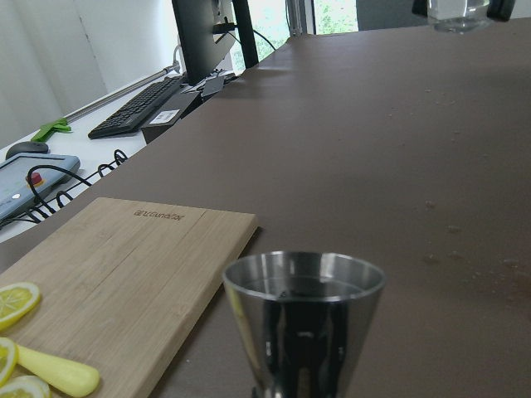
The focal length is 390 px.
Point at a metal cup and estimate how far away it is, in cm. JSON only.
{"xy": [303, 306], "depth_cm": 9.5}
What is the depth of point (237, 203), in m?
0.487
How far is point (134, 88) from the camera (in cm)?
147.5
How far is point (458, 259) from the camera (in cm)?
35.0
